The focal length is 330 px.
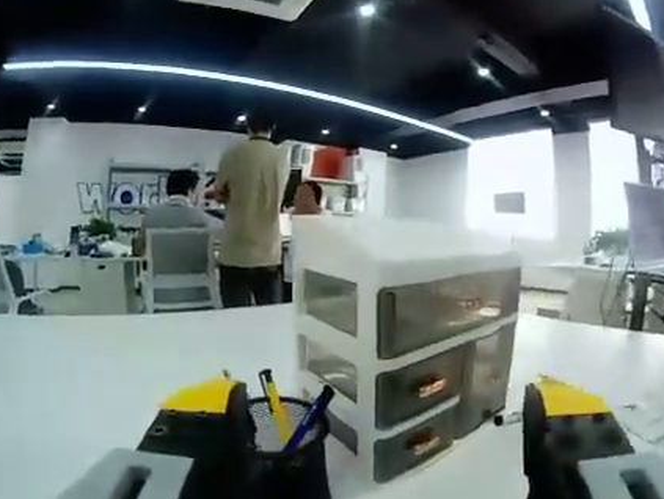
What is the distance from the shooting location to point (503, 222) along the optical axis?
458.1cm

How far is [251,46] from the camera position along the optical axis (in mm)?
2897

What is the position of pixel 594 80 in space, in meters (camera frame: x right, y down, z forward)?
(3.096, -2.047, 2.682)

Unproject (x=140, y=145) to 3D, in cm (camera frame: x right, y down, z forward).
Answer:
(-285.5, -143.2, 409.5)

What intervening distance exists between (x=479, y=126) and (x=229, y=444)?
5.52m

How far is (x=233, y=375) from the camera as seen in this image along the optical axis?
505mm

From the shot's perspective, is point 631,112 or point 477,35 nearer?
point 631,112

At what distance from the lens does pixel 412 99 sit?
422.2cm

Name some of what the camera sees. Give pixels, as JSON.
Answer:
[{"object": "black mesh pen cup", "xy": [291, 480]}]

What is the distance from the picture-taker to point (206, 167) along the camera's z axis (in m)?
4.63

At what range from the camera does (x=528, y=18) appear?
2.02 meters

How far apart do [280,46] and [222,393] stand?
3580 mm

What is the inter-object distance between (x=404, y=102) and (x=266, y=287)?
368.0 cm

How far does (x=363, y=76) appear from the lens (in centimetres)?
362.5

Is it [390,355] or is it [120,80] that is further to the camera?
[120,80]

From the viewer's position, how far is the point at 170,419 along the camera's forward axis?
7.9 cm

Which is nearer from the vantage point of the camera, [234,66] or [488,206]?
[234,66]

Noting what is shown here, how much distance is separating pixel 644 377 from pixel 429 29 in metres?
3.21
